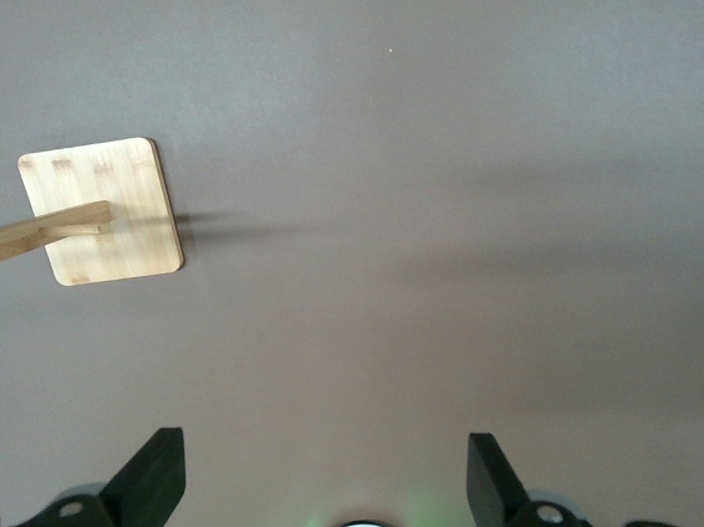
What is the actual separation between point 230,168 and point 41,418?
1.467 feet

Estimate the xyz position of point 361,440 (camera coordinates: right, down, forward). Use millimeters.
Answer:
(13, 245, 658)

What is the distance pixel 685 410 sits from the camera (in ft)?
2.074

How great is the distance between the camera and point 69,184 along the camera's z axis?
0.563 meters

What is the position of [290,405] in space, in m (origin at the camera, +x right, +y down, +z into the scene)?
(-0.083, 0.193, 0.646)

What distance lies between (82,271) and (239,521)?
422 millimetres

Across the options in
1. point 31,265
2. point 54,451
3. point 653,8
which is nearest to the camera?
point 653,8

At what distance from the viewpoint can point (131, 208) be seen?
0.568 m

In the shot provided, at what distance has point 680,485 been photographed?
66.4 centimetres

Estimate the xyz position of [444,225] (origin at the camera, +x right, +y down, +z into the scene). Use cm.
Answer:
(11.0, -4.5, 57.5)

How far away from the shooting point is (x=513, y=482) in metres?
0.118

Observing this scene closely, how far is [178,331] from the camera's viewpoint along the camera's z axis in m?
0.621

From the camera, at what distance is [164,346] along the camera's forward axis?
62.7 centimetres

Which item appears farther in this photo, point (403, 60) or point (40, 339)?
point (40, 339)

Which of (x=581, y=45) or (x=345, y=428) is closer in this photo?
(x=581, y=45)

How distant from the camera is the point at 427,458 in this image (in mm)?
663

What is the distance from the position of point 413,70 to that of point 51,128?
41.7cm

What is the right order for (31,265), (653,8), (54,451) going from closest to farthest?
(653,8) < (31,265) < (54,451)

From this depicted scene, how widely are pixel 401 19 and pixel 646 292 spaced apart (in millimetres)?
437

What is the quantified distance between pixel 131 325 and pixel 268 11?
41.2cm

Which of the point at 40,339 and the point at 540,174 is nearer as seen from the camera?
the point at 540,174

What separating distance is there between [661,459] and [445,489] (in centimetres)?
30.1

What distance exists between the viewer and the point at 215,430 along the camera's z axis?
66.0cm
